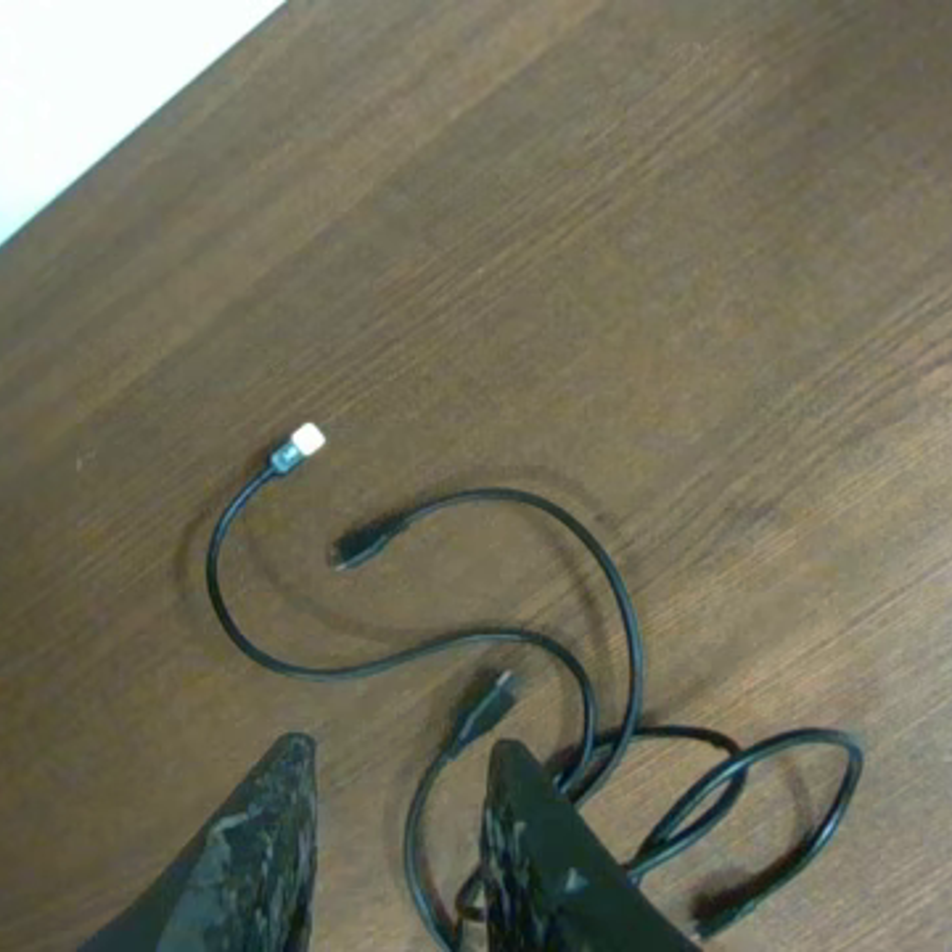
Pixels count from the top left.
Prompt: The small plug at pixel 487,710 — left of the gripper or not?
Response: no

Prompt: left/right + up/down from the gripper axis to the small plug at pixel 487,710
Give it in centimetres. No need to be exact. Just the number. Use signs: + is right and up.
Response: (3, -21)

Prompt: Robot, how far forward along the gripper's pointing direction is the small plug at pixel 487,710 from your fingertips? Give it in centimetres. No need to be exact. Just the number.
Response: 26

